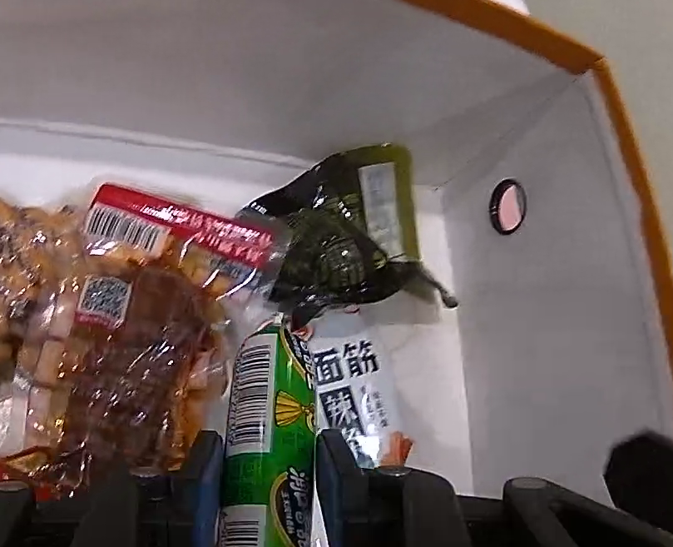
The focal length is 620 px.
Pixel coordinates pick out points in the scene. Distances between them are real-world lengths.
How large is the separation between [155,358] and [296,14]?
113mm

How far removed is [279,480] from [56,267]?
10.1 centimetres

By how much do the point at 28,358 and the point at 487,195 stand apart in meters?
0.193

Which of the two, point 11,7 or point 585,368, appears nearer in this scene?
point 11,7

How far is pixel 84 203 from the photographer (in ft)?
0.673

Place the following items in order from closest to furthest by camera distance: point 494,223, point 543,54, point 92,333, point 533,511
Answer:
point 533,511, point 92,333, point 543,54, point 494,223

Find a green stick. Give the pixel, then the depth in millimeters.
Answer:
[263,450], 135 millimeters

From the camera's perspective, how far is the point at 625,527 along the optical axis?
8.0 cm

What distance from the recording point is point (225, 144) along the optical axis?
24.6cm

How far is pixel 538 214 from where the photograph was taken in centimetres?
23.6

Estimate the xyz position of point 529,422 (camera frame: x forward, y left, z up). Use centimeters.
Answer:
(22.9, -7.6, -5.7)

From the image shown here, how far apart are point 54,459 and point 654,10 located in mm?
681

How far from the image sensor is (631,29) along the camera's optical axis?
509mm

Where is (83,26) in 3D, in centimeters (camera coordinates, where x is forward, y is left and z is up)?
(17.2, 7.7, 7.8)

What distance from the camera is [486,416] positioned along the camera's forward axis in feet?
0.823

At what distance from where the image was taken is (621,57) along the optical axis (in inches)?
18.59

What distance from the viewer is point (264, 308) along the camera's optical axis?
0.674ft

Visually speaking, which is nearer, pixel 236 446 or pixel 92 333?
pixel 236 446
